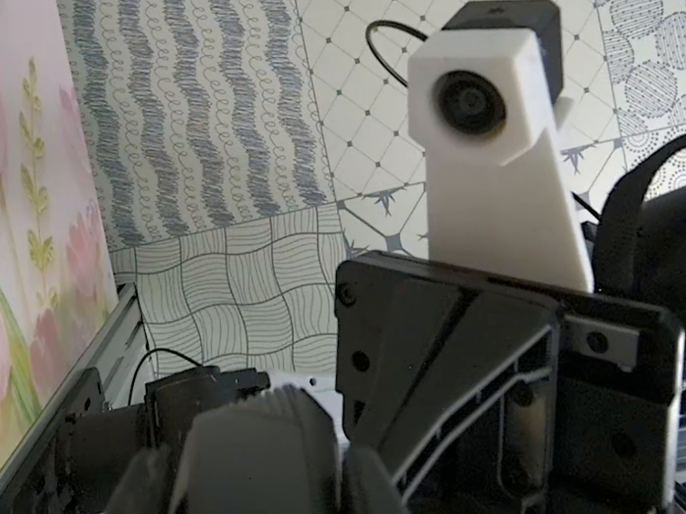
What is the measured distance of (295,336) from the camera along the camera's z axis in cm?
85.0

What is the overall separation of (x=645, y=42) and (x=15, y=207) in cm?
71.6

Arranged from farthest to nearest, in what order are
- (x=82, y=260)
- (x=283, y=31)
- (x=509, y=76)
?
1. (x=283, y=31)
2. (x=82, y=260)
3. (x=509, y=76)

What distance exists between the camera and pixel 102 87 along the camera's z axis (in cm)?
75.5

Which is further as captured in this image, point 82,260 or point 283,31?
point 283,31

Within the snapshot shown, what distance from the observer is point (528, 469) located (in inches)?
8.24

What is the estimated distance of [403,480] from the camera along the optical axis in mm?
172

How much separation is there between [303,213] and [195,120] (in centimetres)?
16.8

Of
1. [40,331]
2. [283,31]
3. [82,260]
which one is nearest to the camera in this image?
[40,331]

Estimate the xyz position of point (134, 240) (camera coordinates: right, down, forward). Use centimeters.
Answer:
(-25.9, -2.0, 80.3)

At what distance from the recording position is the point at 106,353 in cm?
66.6

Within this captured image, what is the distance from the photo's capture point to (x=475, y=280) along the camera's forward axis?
222 mm

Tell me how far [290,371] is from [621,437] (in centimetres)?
66.2

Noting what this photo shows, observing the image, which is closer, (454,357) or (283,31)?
(454,357)

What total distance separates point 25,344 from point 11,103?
179mm

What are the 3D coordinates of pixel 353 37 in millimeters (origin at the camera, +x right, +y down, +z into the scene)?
(11, -247, 772)

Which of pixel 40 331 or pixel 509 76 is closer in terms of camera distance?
pixel 509 76

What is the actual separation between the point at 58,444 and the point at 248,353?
381mm

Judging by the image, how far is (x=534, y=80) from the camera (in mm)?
185

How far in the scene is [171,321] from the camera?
83.1 centimetres

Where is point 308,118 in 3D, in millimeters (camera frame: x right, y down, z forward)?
(-43, -159, 789)

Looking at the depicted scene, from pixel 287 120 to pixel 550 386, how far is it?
0.626 metres

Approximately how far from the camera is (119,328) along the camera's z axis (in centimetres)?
72.6
